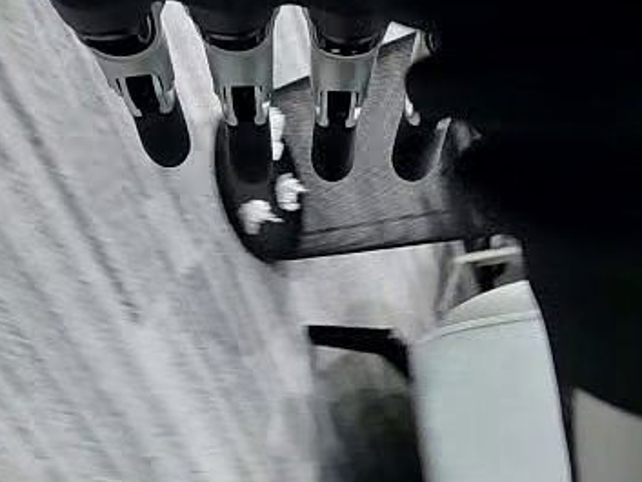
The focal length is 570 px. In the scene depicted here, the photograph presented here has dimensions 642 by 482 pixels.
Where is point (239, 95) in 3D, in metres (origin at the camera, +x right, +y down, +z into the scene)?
(-0.023, -0.041, 0.163)

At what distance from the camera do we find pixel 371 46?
15.4 cm

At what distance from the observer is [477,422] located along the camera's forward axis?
2.179 feet

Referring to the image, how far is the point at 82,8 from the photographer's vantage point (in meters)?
0.092

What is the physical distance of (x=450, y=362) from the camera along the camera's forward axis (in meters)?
0.685

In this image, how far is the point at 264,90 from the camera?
0.544 ft

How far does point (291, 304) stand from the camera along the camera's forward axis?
76.5 centimetres

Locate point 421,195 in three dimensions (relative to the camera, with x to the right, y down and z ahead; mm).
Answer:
(118, -53, 696)

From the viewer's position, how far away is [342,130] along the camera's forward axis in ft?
0.597

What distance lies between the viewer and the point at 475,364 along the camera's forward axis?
67.4cm

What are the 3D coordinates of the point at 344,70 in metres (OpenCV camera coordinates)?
(0.006, -0.046, 0.158)

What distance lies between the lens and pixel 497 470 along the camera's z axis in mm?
650
